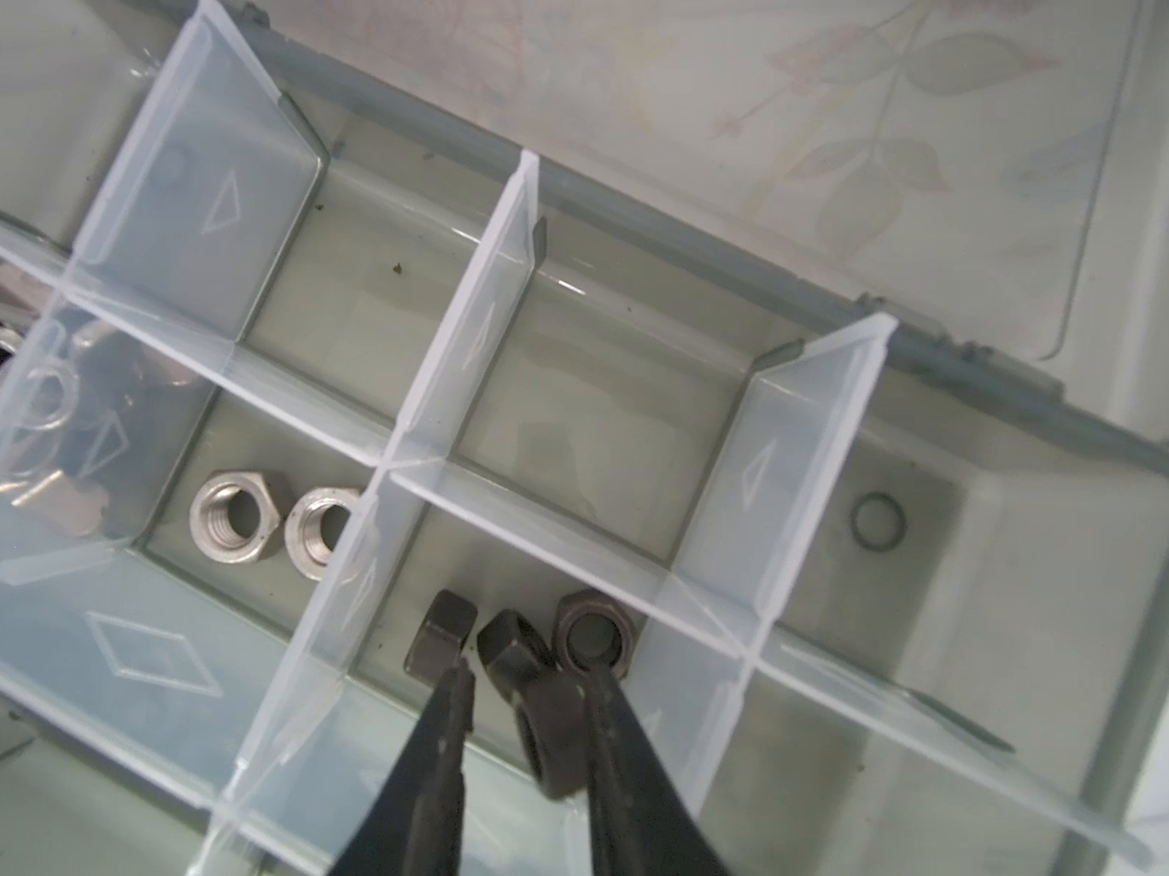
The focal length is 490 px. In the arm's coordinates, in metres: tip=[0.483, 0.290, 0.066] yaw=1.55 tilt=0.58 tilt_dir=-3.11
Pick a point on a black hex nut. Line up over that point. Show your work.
Black hex nut: at (562, 701)
Going straight down, the gripper lands at: (521, 645)
Offset right in the image ~ 0.010 m
Offset up in the image ~ -0.010 m
Image right, in the arm's axes = (cos(yaw), sin(yaw)) = (cos(1.55), sin(1.55)) = (0.021, 1.000)
Image up, in the arm's axes = (-sin(yaw), cos(yaw)) = (-1.000, 0.021)
Move = offset right * image right + offset up * image up = 0.010 * (0.021, 1.000) + (-0.010) * (-1.000, 0.021) = (0.010, 0.010) m
New position = tip + move = (0.483, 0.290) + (0.010, 0.010) = (0.493, 0.300) m
Length of the move = sqrt(0.010**2 + 0.010**2) = 0.014 m
Lined up before moving (within 0.02 m)? 0.014 < 0.02, so yes
